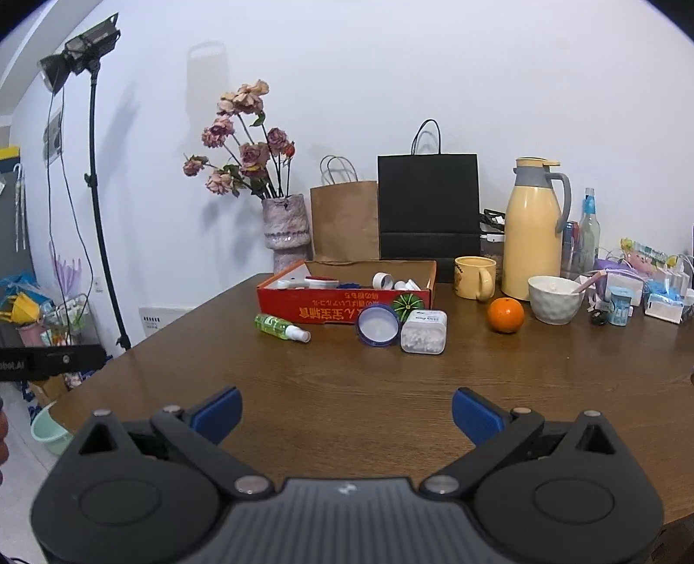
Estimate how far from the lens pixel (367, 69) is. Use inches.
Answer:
roughly 31.9 in
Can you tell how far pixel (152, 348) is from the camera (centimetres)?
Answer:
roughly 55.0 cm
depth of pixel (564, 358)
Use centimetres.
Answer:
roughly 40.1 cm
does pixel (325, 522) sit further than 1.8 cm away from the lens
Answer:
yes
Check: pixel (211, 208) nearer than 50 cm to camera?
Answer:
no
